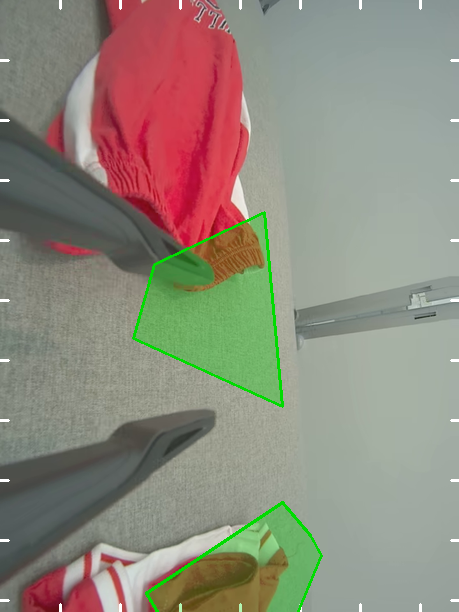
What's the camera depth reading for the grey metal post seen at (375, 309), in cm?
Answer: 63.4 cm
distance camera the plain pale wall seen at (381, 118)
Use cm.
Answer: 70.3 cm
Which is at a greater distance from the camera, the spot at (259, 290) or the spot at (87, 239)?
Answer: The spot at (259, 290)
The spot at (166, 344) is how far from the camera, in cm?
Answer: 21.0 cm
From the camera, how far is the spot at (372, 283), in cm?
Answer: 64.3 cm
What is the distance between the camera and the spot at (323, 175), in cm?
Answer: 76.1 cm
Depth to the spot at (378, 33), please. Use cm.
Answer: 74.8 cm
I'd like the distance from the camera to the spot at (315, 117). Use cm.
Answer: 80.5 cm
